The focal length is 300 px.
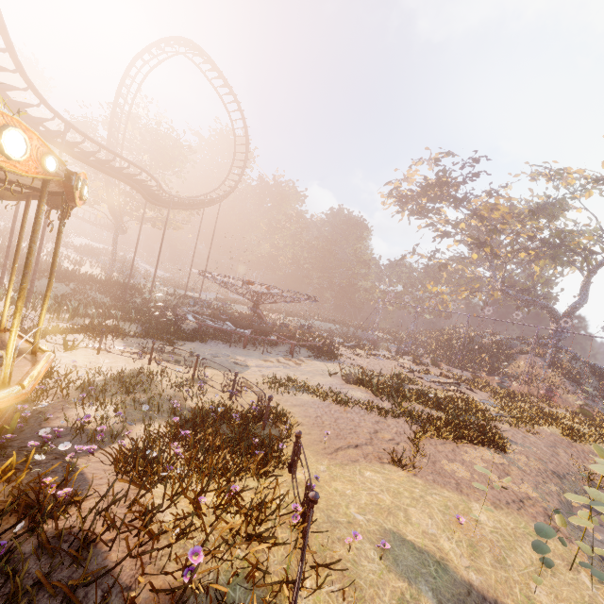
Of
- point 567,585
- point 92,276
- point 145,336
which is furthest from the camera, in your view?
point 92,276

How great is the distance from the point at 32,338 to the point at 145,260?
53981 millimetres

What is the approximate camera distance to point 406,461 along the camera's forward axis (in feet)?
25.6

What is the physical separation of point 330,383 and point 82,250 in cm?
4374

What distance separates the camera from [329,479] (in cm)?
655

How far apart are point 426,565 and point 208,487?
3.74 meters

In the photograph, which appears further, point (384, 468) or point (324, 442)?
point (324, 442)

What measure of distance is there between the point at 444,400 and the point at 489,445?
14.0 feet

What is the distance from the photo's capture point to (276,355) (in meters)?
19.0

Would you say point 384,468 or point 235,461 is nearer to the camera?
point 235,461

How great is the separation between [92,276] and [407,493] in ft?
100

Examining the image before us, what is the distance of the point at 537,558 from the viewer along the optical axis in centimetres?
589

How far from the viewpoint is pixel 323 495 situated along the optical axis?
589cm

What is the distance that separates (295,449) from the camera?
644 cm

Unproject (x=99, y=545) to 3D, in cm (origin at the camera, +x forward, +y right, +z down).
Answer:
(339, -227, 273)

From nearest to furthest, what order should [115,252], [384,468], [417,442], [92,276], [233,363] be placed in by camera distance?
[384,468]
[417,442]
[233,363]
[92,276]
[115,252]

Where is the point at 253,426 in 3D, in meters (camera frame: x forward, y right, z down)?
(8.38, -1.35, 3.44)

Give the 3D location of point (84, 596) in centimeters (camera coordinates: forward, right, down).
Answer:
(285, -205, 278)

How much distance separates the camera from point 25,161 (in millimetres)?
4008

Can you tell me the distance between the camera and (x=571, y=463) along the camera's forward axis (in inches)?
453

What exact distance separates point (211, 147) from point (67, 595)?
88.3m

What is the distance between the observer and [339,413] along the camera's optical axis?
10883 millimetres

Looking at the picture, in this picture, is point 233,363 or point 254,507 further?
point 233,363
